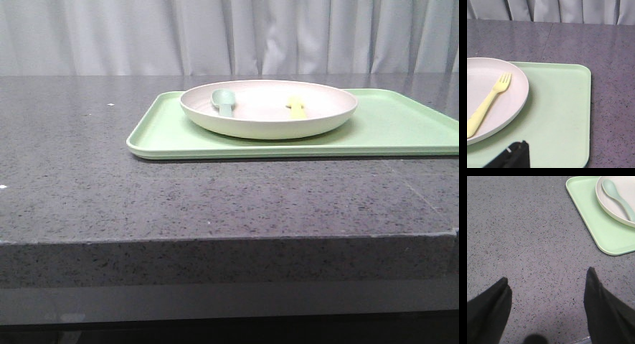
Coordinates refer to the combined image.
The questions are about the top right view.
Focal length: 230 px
> After going 10 cm forward, am I still short of the plate near (469, 91)?
yes
> What's the straight-line gap from fingertip to the fork near (485, 105)?
35.1 cm
> How much do the fingers need to go left or right to get in line with the plate near (469, 91)?
22.7 cm left
